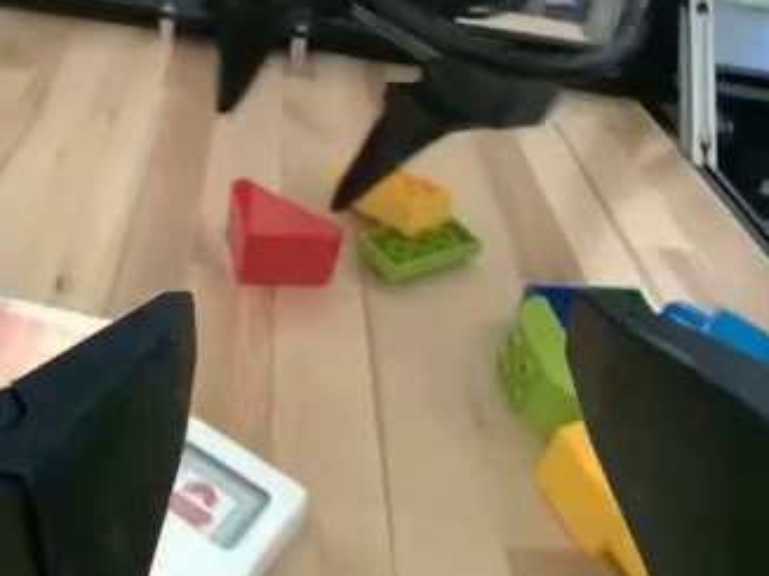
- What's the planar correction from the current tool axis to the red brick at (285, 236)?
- 1.2 in left, then 3.5 in down
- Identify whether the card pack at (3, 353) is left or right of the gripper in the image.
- Left
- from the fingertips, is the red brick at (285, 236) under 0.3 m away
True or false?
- True
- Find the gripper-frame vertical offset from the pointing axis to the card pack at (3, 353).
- 4.1 in down
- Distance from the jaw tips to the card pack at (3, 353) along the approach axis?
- 6.2 in
